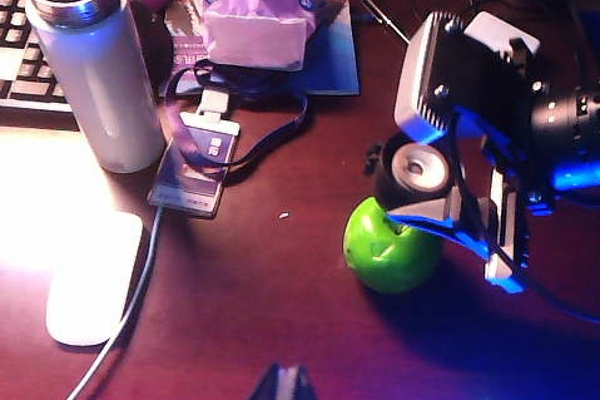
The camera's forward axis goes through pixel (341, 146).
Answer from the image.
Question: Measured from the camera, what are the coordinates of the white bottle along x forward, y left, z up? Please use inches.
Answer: (15.2, 7.0, 3.6)

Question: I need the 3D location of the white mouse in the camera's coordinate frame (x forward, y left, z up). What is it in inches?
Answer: (18.2, 7.9, -4.0)

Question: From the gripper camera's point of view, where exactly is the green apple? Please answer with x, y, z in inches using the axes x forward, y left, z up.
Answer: (17.1, -1.6, -3.3)

